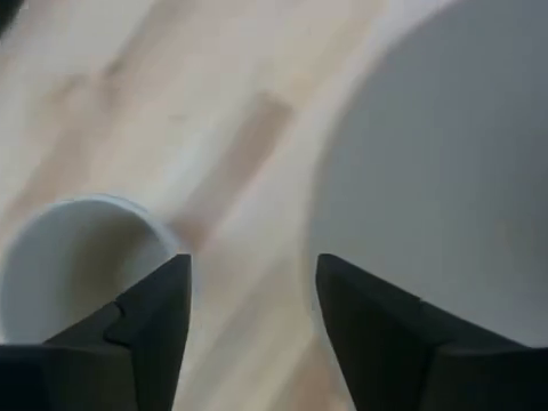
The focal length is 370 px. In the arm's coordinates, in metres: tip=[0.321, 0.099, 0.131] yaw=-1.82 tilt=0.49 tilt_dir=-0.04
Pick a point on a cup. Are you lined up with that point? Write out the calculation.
Cup: at (89, 227)
Going straight down, the gripper lands at: (262, 264)
Error right in the picture ≈ -0.085 m
Error up in the picture ≈ 0.020 m
Picture right, in the arm's axes = (cos(yaw), sin(yaw)) = (cos(-1.82), sin(-1.82)) = (-0.247, -0.969)
Picture up, in the arm's axes = (-sin(yaw), cos(yaw)) = (0.969, -0.247)
Move = error right × picture right + error up × picture up = -0.085 × (-0.247, -0.969) + 0.020 × (0.969, -0.247) = (0.040, 0.077) m
Goal = tip + move = (0.321, 0.099) + (0.040, 0.077) = (0.361, 0.176) m
Distance to move = √(0.040² + 0.077²) = 0.087 m
Lined up (within 0.02 m)? 0.087 ≥ 0.02, so no
